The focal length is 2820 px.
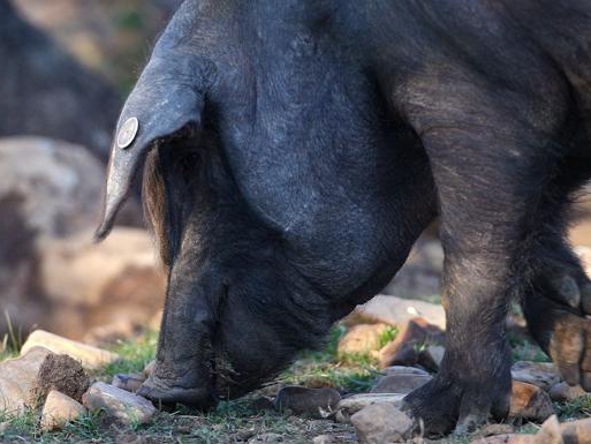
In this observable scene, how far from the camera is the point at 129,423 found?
8.18 meters

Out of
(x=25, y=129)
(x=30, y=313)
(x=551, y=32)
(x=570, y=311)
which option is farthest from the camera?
(x=25, y=129)

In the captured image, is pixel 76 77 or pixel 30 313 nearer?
pixel 30 313

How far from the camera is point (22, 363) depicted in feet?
29.7

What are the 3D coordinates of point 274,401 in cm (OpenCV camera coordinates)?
(-7, 57, 889)

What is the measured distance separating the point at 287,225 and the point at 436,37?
78 cm

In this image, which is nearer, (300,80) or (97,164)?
(300,80)

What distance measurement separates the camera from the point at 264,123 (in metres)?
8.12

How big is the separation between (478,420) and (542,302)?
1.42 metres

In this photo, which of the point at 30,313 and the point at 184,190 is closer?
the point at 184,190

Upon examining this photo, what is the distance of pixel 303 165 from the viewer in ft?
26.7

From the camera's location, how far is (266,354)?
8554mm

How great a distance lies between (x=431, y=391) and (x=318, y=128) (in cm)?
83

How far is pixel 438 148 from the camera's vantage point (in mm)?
7878

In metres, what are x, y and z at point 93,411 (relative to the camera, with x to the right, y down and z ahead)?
(-0.60, 0.56, 8.32)

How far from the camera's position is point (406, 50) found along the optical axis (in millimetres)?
7854

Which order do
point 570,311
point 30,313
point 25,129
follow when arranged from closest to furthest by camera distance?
point 570,311, point 30,313, point 25,129

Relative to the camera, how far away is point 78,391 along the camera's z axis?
28.3ft

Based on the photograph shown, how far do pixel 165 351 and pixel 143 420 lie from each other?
361 millimetres

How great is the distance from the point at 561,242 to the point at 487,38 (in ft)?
6.86

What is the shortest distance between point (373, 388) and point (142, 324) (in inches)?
308

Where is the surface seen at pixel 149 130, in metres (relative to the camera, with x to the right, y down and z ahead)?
(-0.40, -0.25, 7.77)

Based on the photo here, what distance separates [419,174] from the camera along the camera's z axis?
8.50m
